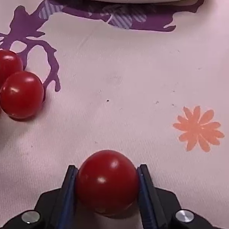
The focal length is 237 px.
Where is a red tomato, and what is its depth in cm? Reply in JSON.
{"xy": [108, 183], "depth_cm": 10.1}
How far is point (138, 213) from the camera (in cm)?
11.5
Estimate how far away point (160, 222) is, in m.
0.076
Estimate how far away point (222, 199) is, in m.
0.117
